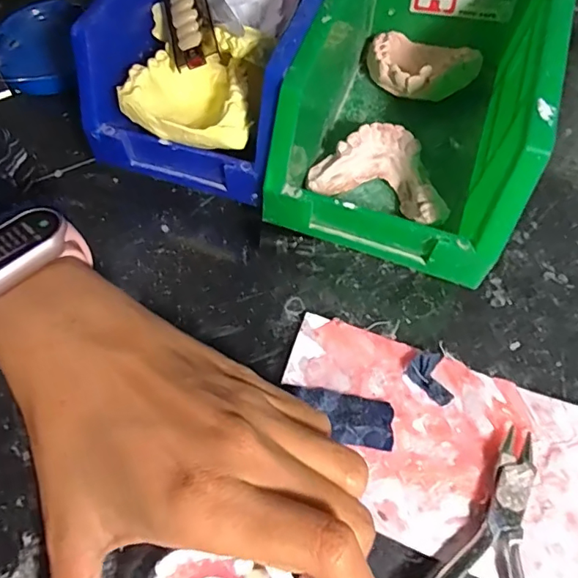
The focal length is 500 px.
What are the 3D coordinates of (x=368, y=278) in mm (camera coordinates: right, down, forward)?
(38, -6, 255)

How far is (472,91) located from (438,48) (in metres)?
0.038

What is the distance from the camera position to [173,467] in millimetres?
157

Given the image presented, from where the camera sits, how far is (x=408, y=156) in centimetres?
26.0

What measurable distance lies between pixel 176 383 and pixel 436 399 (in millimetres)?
113

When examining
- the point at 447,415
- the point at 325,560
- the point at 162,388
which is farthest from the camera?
the point at 447,415

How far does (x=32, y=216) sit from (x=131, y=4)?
4.75 inches

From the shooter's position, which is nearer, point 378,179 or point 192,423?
point 192,423

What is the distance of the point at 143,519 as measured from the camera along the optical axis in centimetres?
16.0

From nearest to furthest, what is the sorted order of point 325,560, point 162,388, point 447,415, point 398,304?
1. point 325,560
2. point 162,388
3. point 447,415
4. point 398,304

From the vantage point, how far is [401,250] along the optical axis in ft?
0.757

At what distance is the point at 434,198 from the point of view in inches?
9.59

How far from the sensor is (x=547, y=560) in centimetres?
20.9

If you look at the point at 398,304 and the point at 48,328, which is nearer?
the point at 48,328

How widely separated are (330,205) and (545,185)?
0.135m

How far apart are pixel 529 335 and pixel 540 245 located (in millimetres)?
50

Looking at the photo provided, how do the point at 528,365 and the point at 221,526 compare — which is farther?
the point at 528,365

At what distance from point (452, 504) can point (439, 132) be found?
0.190 meters

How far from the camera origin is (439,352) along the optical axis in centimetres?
23.6

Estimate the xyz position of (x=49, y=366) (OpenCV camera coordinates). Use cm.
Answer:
(-8.5, 2.7, 17.3)

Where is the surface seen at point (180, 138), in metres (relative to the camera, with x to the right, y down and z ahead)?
(-0.051, -0.070, 0.224)

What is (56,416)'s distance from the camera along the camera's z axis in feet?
0.556

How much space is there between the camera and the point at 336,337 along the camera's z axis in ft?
0.782
